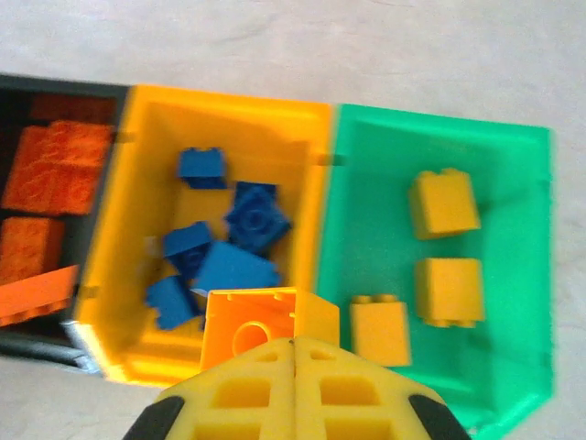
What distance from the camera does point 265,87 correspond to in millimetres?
298

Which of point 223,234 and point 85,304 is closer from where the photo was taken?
point 85,304

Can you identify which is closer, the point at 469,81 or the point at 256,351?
the point at 256,351

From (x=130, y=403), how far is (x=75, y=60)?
0.288 meters

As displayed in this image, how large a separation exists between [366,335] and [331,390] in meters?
0.161

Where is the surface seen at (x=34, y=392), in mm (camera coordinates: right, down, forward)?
(-187, 126, 261)

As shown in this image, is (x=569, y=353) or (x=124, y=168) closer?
(x=124, y=168)

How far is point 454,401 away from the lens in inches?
8.15

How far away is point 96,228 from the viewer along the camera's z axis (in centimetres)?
19.8

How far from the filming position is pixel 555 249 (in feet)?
0.855

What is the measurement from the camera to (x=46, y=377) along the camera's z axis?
263 mm

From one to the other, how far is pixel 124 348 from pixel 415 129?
0.710ft

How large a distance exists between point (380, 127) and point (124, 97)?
0.152 meters

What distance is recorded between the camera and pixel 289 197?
26.9cm

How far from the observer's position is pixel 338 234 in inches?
7.51

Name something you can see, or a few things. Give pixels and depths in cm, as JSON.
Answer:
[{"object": "yellow plastic bin", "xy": [229, 109], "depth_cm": 20.9}, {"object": "yellow plastic brick", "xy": [260, 318], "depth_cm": 12.1}]

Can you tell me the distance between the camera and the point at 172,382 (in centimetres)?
22.1

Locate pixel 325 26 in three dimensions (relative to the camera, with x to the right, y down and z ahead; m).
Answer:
(0.032, -0.167, 0.307)
